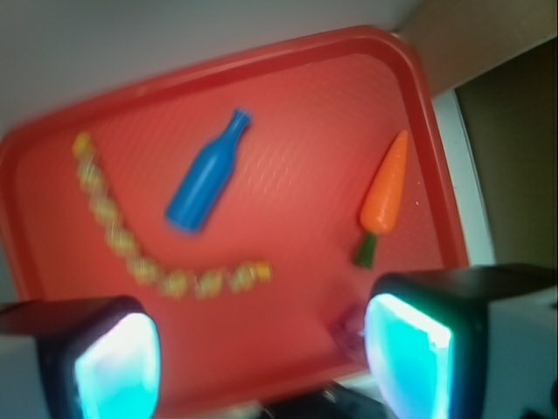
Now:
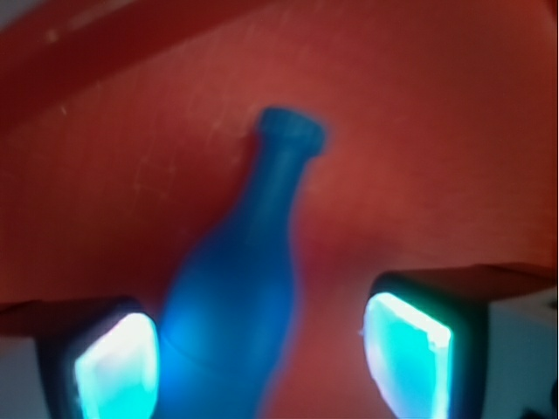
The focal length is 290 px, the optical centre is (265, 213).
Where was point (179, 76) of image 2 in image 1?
[218, 98]
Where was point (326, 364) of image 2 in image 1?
[249, 209]
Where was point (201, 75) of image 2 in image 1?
[225, 98]
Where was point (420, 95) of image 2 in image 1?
[300, 115]
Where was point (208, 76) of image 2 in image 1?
[227, 99]
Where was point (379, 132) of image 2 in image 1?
[282, 125]
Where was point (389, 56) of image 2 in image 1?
[290, 100]
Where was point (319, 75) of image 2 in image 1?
[263, 104]
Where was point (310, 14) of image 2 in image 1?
[264, 84]
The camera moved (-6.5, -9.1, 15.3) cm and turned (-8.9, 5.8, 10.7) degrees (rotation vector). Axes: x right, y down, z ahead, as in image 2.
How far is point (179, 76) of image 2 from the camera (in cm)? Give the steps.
Same point in image 1: (218, 98)
Lens distortion: small
Corrected for the turn = (218, 98) rotated by (8.9, -5.8, -10.7) degrees = (155, 53)
Disparity in x = 155 − 179 = -24 px
Pixels from centre = 155 − 265 = -110 px
Depth = (focal length × move right − pixels from centre × move ahead) ÷ disparity = (290 × (-6.5) − (-110) × 15.3) ÷ (-24) = (-1885 − (-1683)) ÷ (-24) = -202 ÷ (-24) = 8.4 cm
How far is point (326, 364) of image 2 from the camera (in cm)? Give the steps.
Same point in image 1: (249, 209)
Lens distortion: small
Corrected for the turn = (249, 209) rotated by (8.9, -5.8, -10.7) degrees = (214, 169)
Disparity in y = 169 − 364 = -195 px
Pixels from centre = 169 − 213 = -44 px
Depth = (focal length × move down − pixels from centre × move ahead) ÷ disparity = (290 × (-9.1) − (-44) × 15.3) ÷ (-195) = (-2639 − (-673.2)) ÷ (-195) = -1965.8 ÷ (-195) = 10.1 cm
